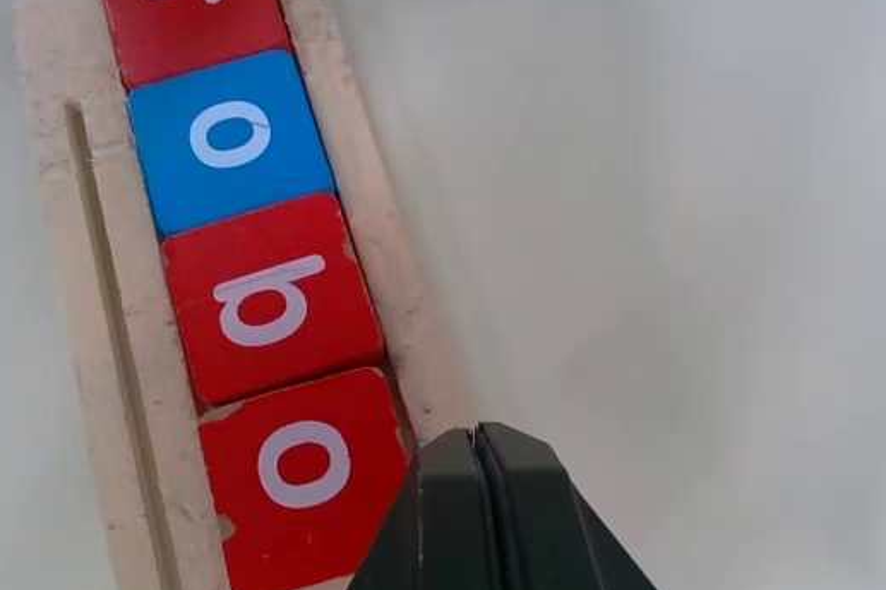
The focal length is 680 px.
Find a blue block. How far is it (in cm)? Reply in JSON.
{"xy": [216, 165], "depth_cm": 11.9}
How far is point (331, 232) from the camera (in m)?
0.11
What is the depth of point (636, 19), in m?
0.14
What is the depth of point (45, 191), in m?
0.12
